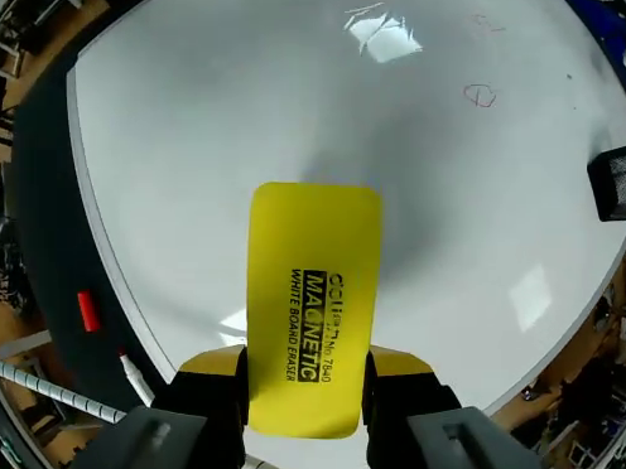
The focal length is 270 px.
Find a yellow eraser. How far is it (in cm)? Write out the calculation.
Position in the image: (314, 233)
Opposite edges: (248, 308), (373, 313)
Apparent span = √((373 - 248)² + (313 - 308)²) = 125 px
Physical span ≈ 4.3 cm
Distance = focal length · physical span / apparent span = 270 · 4.3 / 125 = 9.3 cm
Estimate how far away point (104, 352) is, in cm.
18.5
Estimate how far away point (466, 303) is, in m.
0.170
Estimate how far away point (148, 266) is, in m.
0.178
